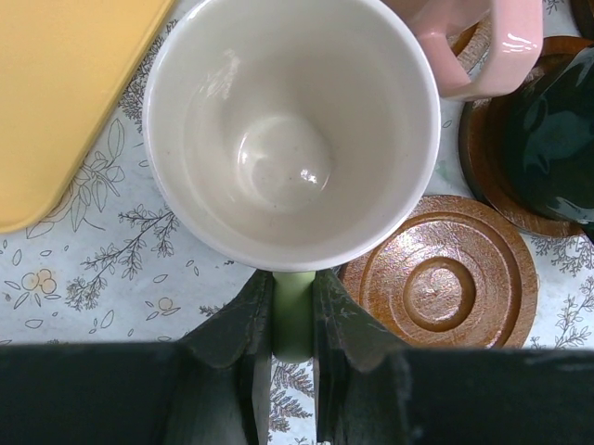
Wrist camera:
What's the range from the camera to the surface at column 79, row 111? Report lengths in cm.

20.9 centimeters

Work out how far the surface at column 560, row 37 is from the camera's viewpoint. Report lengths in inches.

8.4 inches

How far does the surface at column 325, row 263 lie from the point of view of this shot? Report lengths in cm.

10.8 centimeters

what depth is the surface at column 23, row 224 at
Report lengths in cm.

20.1 centimeters

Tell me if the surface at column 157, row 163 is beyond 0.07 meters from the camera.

yes

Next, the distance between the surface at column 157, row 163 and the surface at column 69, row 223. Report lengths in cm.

13.7 centimeters

